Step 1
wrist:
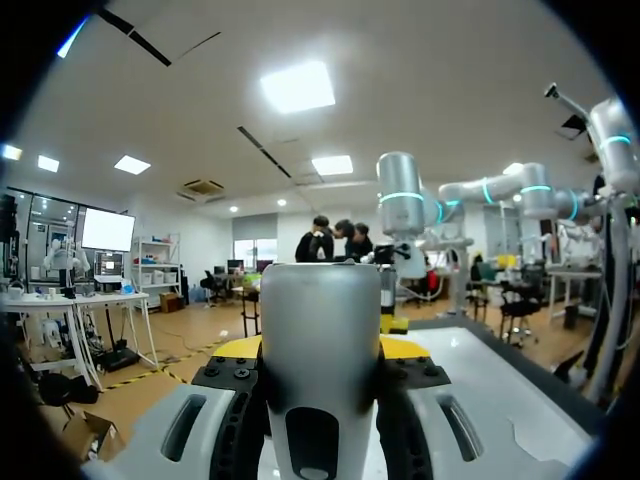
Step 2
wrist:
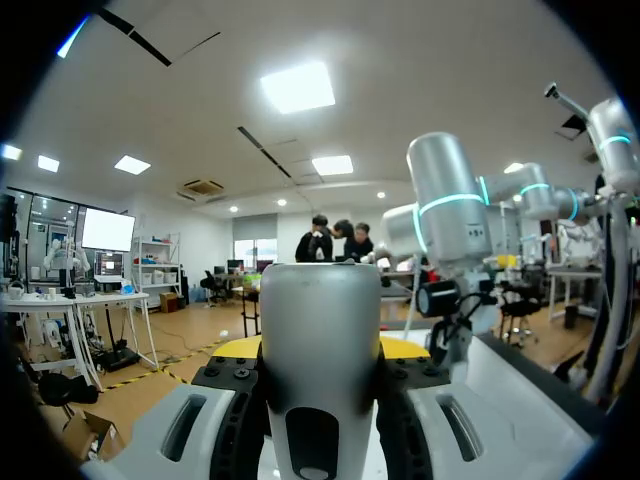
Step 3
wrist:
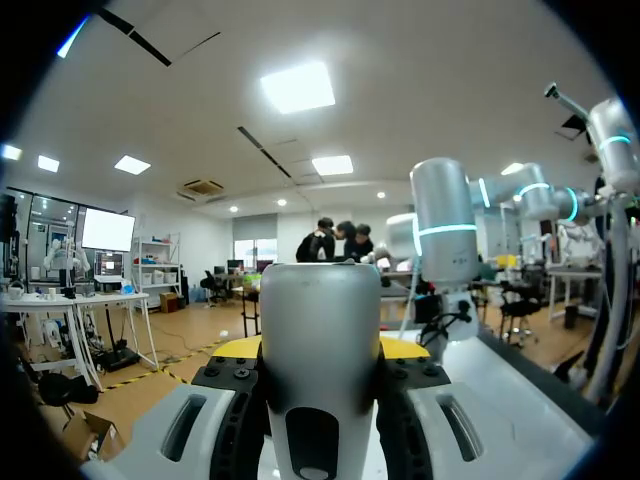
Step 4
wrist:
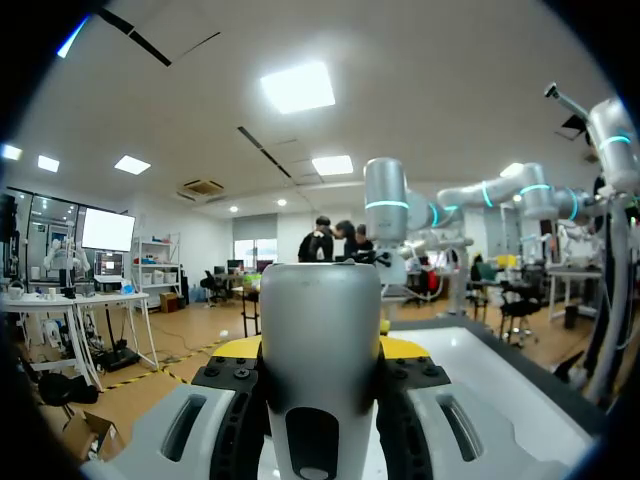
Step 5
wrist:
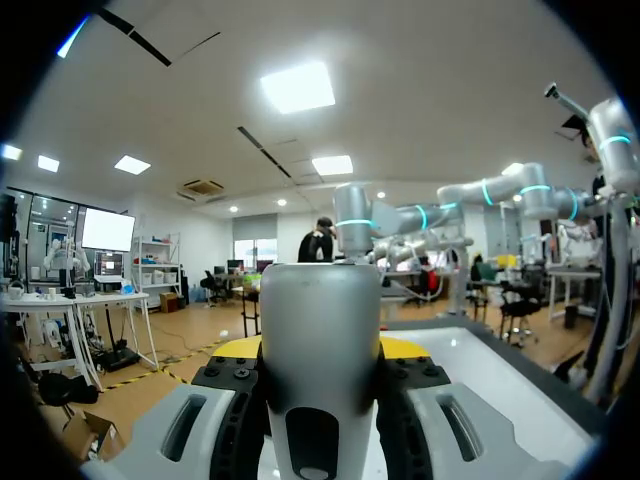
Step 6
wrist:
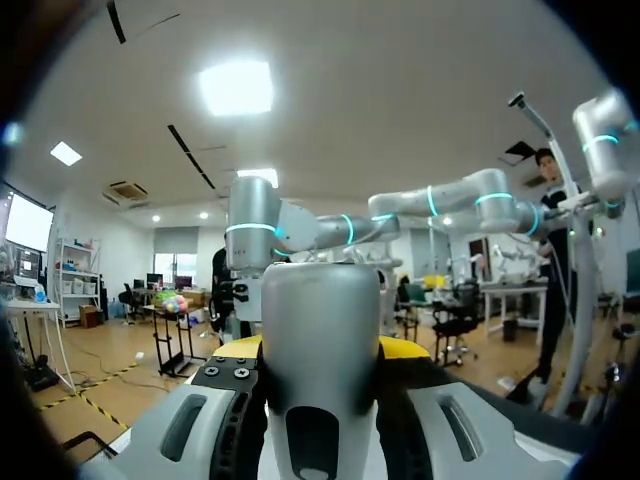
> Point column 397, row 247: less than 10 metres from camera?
yes
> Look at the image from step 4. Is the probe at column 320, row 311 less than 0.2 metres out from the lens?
yes
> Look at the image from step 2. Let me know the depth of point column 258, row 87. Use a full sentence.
Along the camera's viewing axis, point column 258, row 87 is 1.51 metres out.
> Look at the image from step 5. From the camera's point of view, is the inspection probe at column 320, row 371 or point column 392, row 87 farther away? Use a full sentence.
Between point column 392, row 87 and the inspection probe at column 320, row 371, the one lying at greater depth is point column 392, row 87.
